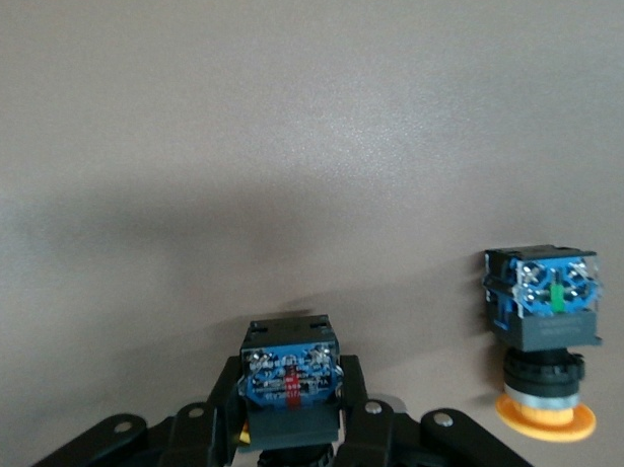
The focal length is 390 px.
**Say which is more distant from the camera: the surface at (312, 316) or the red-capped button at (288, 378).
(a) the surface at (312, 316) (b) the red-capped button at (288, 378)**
a

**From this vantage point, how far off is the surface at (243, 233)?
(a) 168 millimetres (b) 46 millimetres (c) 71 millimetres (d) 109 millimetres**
a

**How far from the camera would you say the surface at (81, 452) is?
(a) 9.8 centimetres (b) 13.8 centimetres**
a

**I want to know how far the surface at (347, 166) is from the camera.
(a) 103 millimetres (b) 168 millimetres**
b

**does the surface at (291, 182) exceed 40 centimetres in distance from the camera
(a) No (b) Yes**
a

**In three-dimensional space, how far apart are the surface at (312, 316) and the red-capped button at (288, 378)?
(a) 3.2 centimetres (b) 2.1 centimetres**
a

